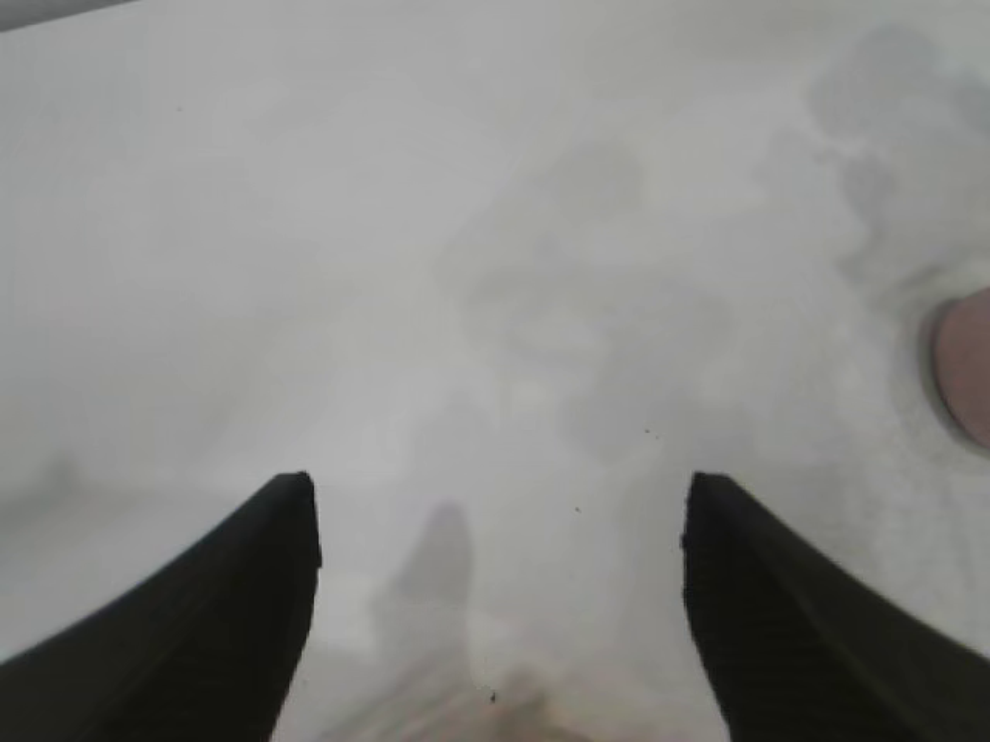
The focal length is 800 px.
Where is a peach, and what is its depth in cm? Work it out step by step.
Pixel: (967, 367)
Edge pixels: (959, 299), (959, 428)
Span in pixels = 428 - 299 = 129 px
Real span ≈ 5.2 cm
Depth = focal length · real span / span in pixels = 800 · 5.2 / 129 = 32.2 cm
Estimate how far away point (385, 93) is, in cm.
29.0
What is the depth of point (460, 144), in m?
0.292
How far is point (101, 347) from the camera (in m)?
0.235
